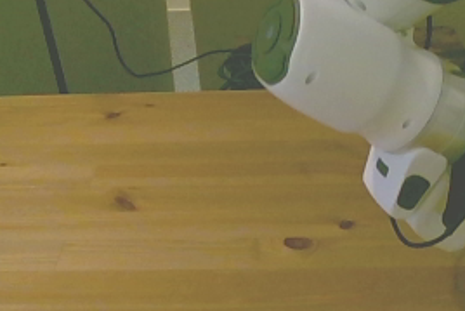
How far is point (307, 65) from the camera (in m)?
0.47
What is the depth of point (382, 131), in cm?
51.0
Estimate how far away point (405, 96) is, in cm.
49.3
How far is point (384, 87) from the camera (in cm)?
48.2
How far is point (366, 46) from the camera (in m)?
0.47
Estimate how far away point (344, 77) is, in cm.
47.1
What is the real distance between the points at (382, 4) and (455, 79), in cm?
8.0
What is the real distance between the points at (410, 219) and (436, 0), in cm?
18.1
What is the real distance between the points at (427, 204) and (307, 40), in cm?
19.0
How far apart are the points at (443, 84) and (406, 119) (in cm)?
3.8
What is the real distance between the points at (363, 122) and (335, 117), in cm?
2.1
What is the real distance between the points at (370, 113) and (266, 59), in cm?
8.5
